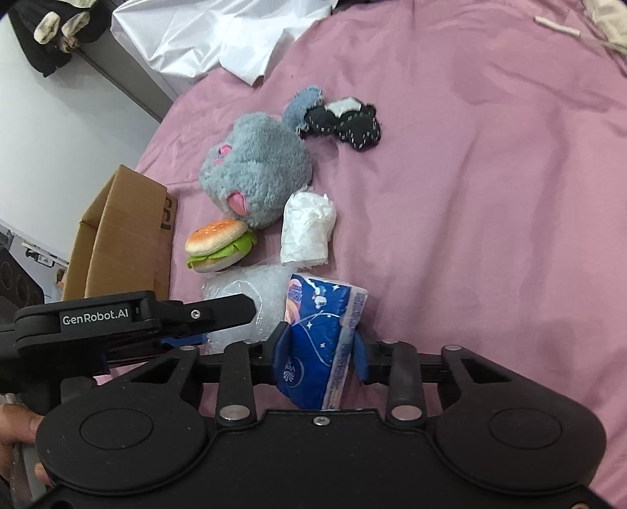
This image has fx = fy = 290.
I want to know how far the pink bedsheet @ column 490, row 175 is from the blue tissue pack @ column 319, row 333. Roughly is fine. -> 6 inches.
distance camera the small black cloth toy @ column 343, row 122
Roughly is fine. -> 8 inches.
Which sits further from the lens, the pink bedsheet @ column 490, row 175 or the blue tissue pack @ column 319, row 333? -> The pink bedsheet.
